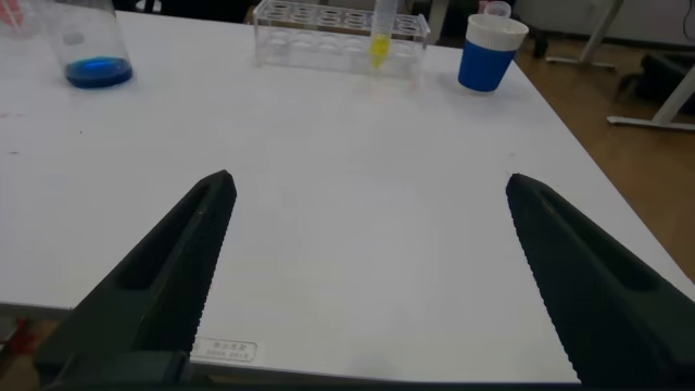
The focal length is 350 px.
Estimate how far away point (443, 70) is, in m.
0.562
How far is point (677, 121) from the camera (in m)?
2.152
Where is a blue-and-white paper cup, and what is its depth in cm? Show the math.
Position in the image: (495, 33)
Opposite edges: (464, 49), (513, 58)
Apparent size = √((513 - 464)² + (58 - 49)²) = 50 px
True size ≈ 6.5 cm
Distance from the camera = focal length · true size / apparent size = 350 · 6.5 / 50 = 45.5 cm
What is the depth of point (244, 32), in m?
0.607
